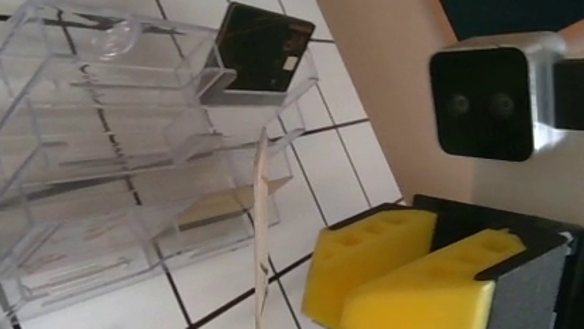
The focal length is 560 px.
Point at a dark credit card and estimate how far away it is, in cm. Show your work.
Location: (261, 50)
Edges: (251, 90), (270, 13)
Size in pixels = √((270 − 251)² + (90 − 13)²) = 79 px
Real size ≈ 4.4 cm
Distance = focal length × real size ÷ size in pixels = 560 × 4.4 ÷ 79 = 31.2 cm
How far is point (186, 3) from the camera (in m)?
0.446
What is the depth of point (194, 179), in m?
0.371
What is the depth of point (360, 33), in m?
0.705
